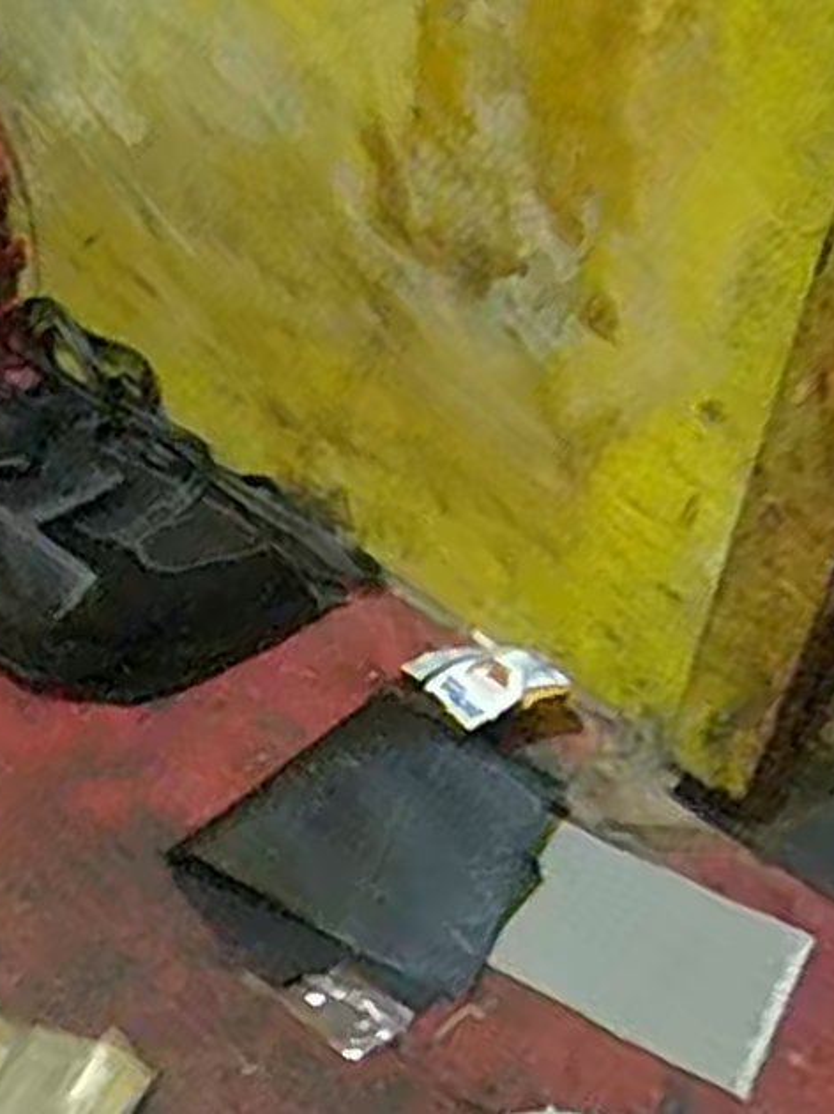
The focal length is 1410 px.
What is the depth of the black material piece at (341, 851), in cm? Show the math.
Edges: (261, 970), (527, 766)
Real size ~ 21.4 cm
Size in pixels = sqrt((527 - 261)**2 + (970 - 766)**2) = 335 px
Depth = focal length * real size / size in pixels = 1410 * 21.4 / 335 = 90.1 cm
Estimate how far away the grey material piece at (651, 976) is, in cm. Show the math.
Edges: (527, 896), (779, 1022)
Real size ~ 17.3 cm
Size in pixels = sqrt((779 - 527)**2 + (1022 - 896)**2) = 282 px
Depth = focal length * real size / size in pixels = 1410 * 17.3 / 282 = 86.5 cm
